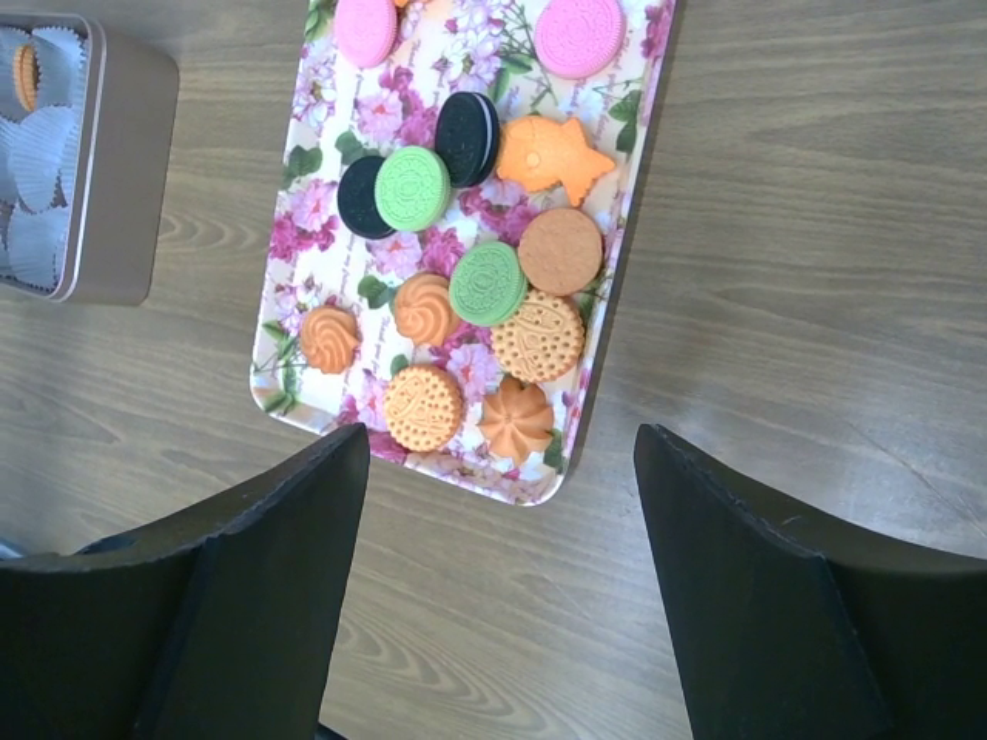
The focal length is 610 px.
### Must the jaws be moved left so they line up with the orange swirl cookie @ (426, 319)?
Yes

### How far off is the floral tray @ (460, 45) from the hand's fingertips? Give it in mm. Roughly is fine.
Around 265 mm

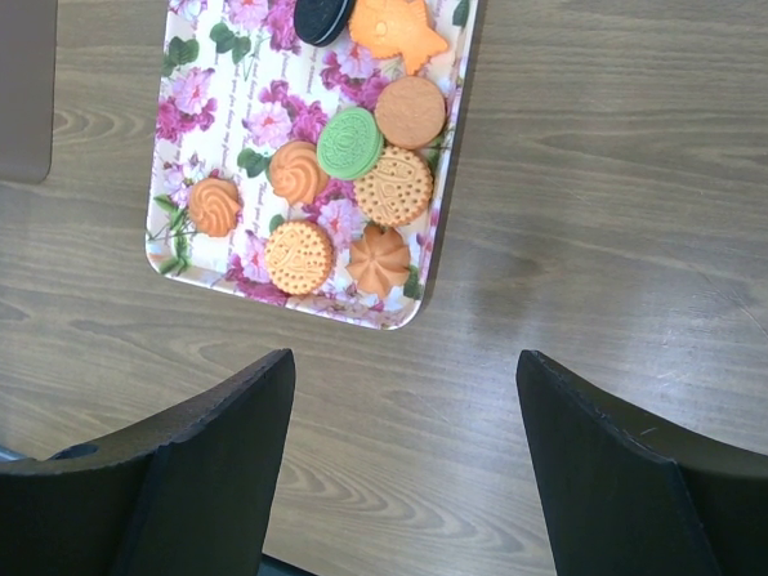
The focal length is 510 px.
### Must the jaws be moved left so they line up with the black cookie @ (322, 19)?
Yes

### How far off is the flower-printed rectangular tray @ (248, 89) from the hand's fingertips? Give it in mm. Roughly is fine.
Around 272 mm

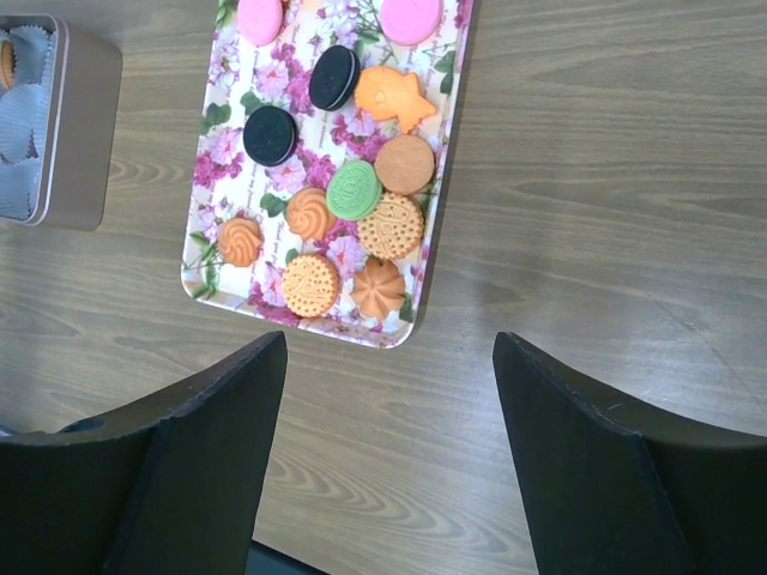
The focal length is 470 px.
### Must the jaws be moved left so they line up with the floral tray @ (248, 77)?
Yes

### How far off is the orange swirl cookie @ (309, 218) from the hand's fingertips? Give it in mm. Roughly is fine.
Around 220 mm

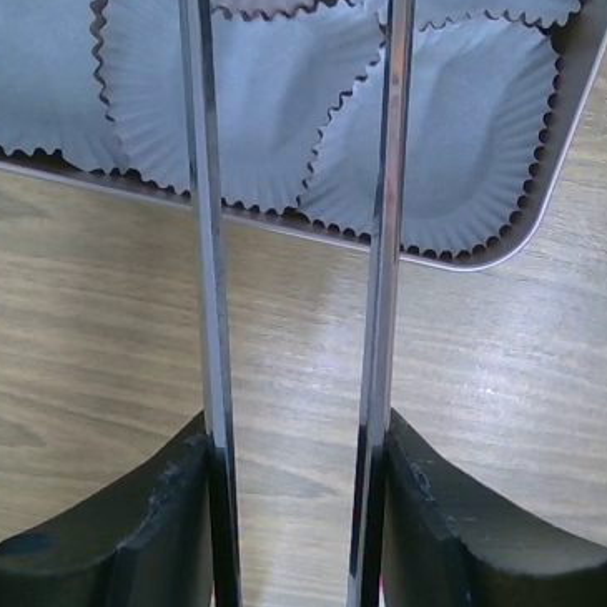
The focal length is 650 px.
### Must the jaws be moved left so they line up with the tray @ (582, 40)?
No

